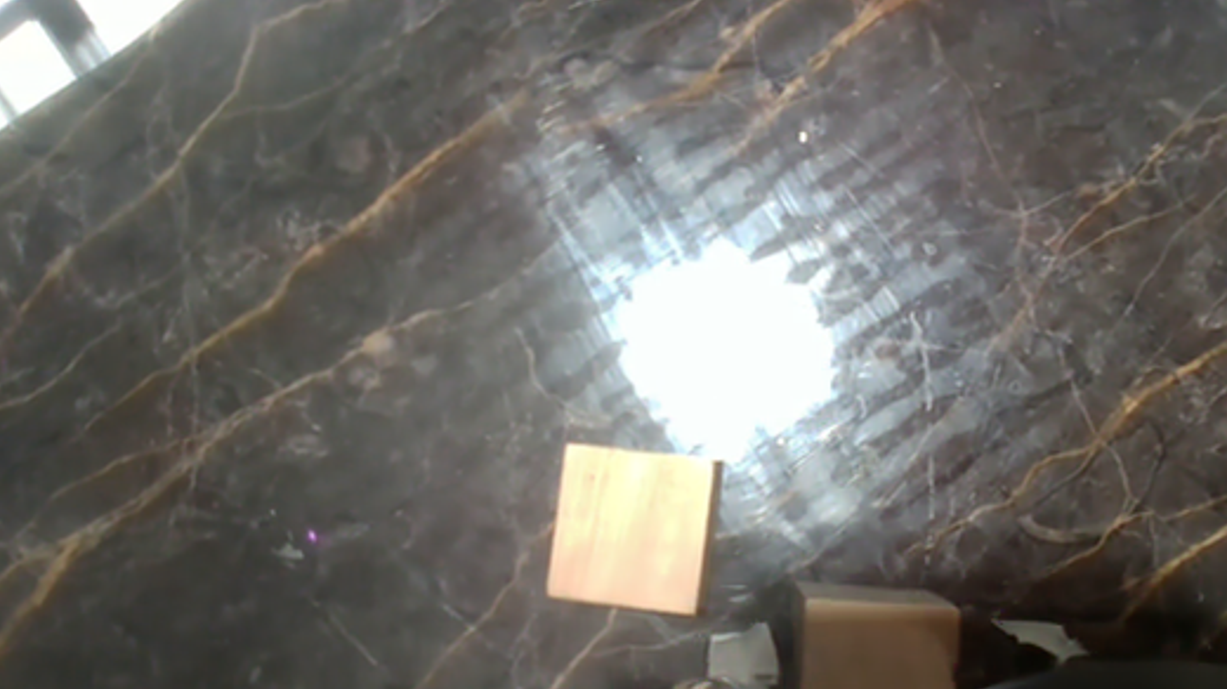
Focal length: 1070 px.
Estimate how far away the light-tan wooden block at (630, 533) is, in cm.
20.3
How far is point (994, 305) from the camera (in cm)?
23.1
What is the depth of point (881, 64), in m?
0.23
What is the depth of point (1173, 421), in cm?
22.8
